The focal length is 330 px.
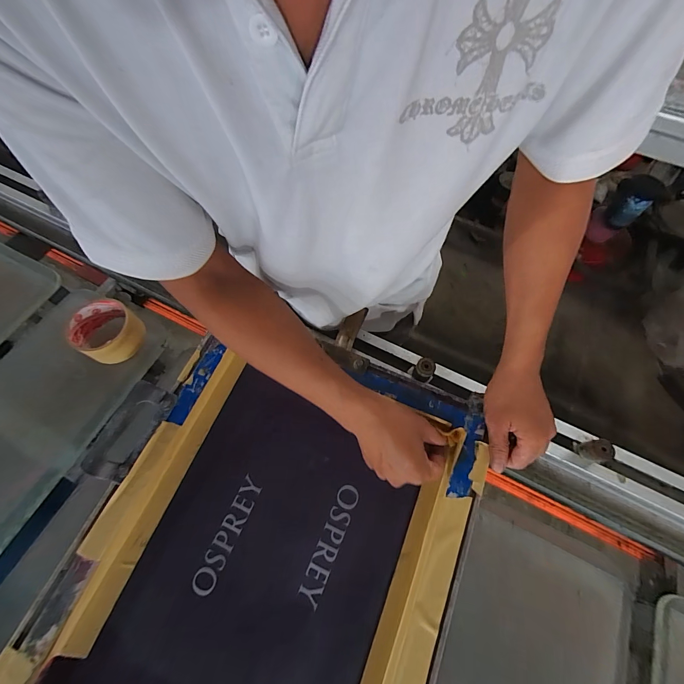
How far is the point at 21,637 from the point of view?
0.325 meters

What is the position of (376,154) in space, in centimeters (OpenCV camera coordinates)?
(2.2, -12.2, 21.3)

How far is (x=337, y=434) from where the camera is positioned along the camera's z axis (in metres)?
0.424

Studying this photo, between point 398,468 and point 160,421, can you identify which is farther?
point 160,421

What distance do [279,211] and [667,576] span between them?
0.910 m

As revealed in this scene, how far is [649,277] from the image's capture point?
144.4cm

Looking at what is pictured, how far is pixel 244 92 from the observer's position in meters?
0.168

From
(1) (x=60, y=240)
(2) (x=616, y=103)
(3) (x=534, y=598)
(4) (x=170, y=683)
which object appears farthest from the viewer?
(1) (x=60, y=240)

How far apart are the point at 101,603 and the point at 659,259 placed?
2.113 metres

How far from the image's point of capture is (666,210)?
1551mm

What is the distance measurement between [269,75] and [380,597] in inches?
18.25

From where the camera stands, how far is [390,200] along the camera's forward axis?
25.2 cm

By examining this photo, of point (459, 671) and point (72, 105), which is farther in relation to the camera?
point (459, 671)

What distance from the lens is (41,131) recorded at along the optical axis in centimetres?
18.4

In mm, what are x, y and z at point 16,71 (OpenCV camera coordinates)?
(-157, -131, 158)

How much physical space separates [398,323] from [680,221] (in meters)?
1.895

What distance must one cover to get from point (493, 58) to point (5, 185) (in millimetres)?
829

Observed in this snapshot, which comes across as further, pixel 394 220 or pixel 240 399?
pixel 240 399

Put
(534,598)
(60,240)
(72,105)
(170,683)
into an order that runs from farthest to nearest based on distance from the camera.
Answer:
(60,240) > (534,598) > (170,683) > (72,105)

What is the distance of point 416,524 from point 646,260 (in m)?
1.793

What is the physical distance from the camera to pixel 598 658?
355 millimetres

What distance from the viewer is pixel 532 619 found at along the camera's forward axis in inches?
14.51

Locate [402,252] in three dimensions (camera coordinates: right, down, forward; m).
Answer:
(0.058, -0.087, 0.317)
